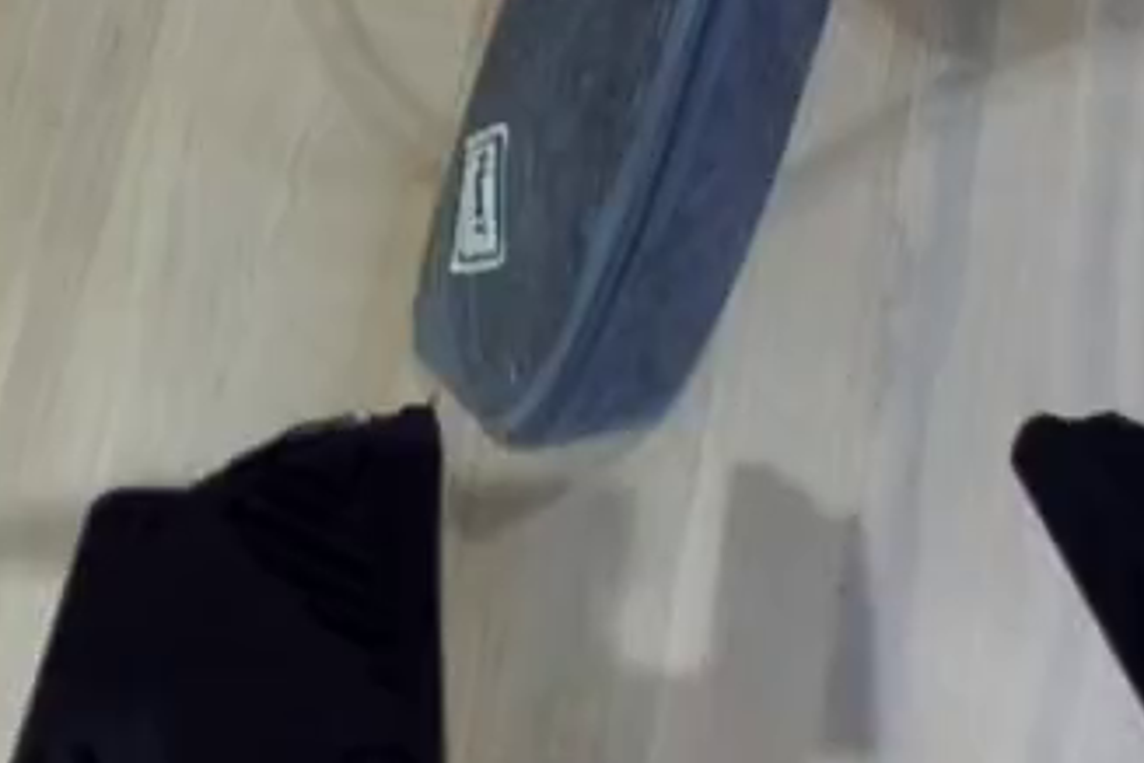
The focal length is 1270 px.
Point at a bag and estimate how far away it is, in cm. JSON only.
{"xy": [481, 201], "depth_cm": 33.0}
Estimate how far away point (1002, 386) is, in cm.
37.7
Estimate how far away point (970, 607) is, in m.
0.364
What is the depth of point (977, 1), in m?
0.400
